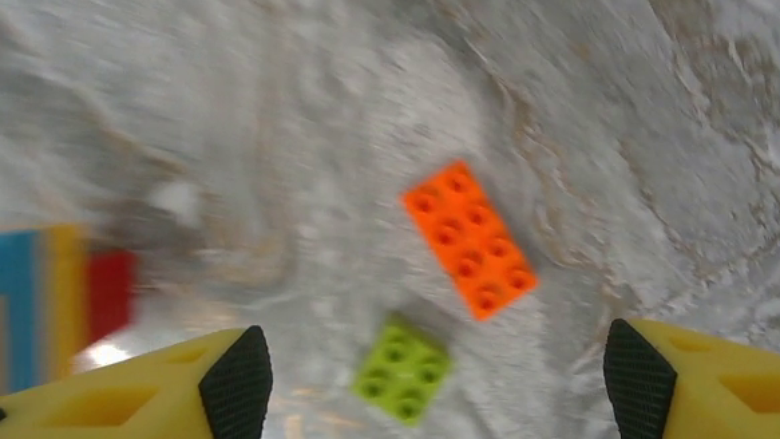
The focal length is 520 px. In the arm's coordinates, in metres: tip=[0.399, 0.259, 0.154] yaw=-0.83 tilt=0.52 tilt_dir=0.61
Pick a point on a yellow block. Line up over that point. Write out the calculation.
Yellow block: at (63, 264)
Spot straight below the gripper: (410, 253)
Offset right in the picture: about -0.118 m
Offset up in the picture: about 0.005 m, ignoring height (the point only appears below the landing spot because of the viewpoint)
Picture right, in the arm's axes = (cos(yaw), sin(yaw)) = (cos(-0.83), sin(-0.83)) = (0.675, -0.738)
Picture up, in the arm's axes = (-sin(yaw), cos(yaw)) = (0.738, 0.675)
Move = offset right * picture right + offset up * picture up = -0.118 * (0.675, -0.738) + 0.005 * (0.738, 0.675) = (-0.076, 0.090) m
Target = tip + move = (0.399, 0.259) + (-0.076, 0.090) = (0.323, 0.349) m
Length of the move = sqrt((-0.076)^2 + 0.090^2) = 0.118 m
Lined up before the move (within 0.02 m)? 0.118 >= 0.02, so no
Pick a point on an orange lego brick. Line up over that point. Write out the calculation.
Orange lego brick: at (450, 209)
Spot straight below the gripper: (410, 253)
Offset right in the picture: about 0.018 m
Offset up in the picture: about 0.019 m
Picture right, in the arm's axes = (cos(yaw), sin(yaw)) = (cos(-0.83), sin(-0.83)) = (0.675, -0.738)
Picture up, in the arm's axes = (-sin(yaw), cos(yaw)) = (0.738, 0.675)
Move = offset right * picture right + offset up * picture up = 0.018 * (0.675, -0.738) + 0.019 * (0.738, 0.675) = (0.026, 0.000) m
Target = tip + move = (0.399, 0.259) + (0.026, 0.000) = (0.425, 0.259) m
Length of the move = sqrt(0.026^2 + 0.000^2) = 0.026 m
Lined up before the move (within 0.02 m)? 0.026 >= 0.02, so no
